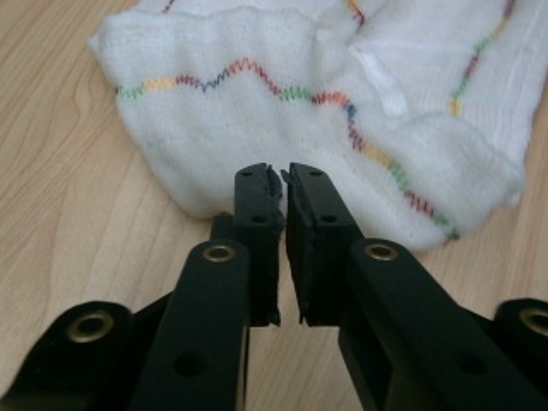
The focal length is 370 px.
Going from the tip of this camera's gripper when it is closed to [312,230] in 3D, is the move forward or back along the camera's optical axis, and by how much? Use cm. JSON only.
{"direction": "back", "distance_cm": 2.4}

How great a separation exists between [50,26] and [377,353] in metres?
0.213

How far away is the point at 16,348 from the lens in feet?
0.413

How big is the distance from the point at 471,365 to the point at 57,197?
153mm

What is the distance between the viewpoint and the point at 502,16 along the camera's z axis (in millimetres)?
179

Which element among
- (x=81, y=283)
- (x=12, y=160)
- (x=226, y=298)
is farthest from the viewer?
(x=12, y=160)

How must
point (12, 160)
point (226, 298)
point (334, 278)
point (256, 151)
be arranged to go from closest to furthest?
point (226, 298)
point (334, 278)
point (256, 151)
point (12, 160)

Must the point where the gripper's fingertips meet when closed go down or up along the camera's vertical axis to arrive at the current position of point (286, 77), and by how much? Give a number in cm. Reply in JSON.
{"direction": "up", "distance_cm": 3.7}

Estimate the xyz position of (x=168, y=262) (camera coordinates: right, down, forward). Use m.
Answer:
(-0.040, 0.022, 0.138)

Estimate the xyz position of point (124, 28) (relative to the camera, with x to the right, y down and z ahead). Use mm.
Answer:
(-51, -60, 122)

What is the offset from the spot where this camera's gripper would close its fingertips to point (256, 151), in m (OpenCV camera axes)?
(-0.004, -0.012, 0.006)

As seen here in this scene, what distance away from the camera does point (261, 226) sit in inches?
3.24

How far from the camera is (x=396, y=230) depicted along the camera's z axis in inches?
4.54

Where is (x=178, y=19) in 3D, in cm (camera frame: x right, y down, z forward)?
(-3.2, -6.3, 12.4)

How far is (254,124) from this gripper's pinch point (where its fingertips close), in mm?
22

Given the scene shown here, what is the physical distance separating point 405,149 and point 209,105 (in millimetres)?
61

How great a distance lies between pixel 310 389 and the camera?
0.122 meters

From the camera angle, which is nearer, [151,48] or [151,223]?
[151,48]

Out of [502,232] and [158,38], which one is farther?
[502,232]

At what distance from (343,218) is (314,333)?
0.061 meters

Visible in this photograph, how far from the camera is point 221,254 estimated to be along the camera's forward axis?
77 millimetres

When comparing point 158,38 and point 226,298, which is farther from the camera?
point 158,38

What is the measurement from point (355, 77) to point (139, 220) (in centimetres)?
9.6

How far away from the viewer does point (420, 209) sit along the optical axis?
0.375ft

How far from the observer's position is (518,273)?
137 millimetres

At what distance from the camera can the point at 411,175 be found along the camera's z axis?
4.45 inches
